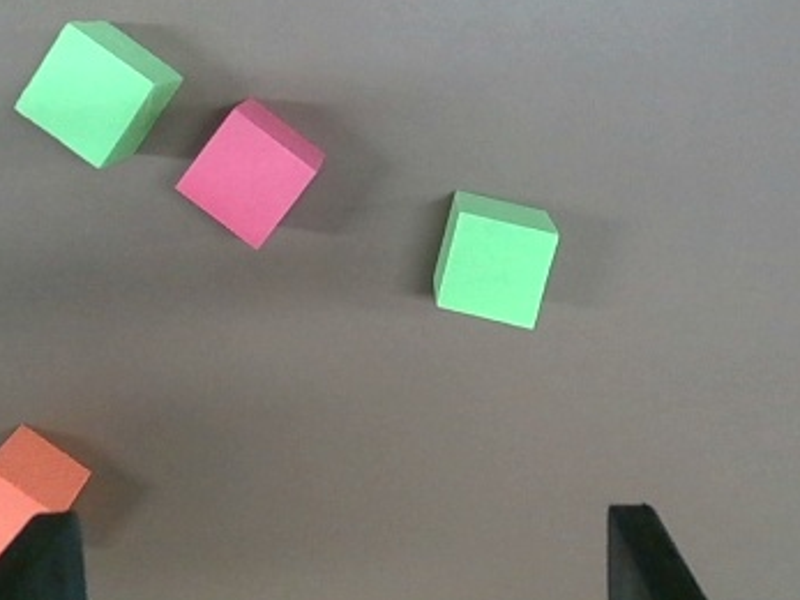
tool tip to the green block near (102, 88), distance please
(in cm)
38.9 cm.

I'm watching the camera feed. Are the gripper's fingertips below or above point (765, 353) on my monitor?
The gripper's fingertips appear below point (765, 353) in the camera image.

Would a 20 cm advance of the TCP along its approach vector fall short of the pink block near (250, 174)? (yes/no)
yes

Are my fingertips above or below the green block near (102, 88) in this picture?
In the picture, the fingertips are below the green block near (102, 88).

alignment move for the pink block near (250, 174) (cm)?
Shift it 7.5 cm left and 3.2 cm up.

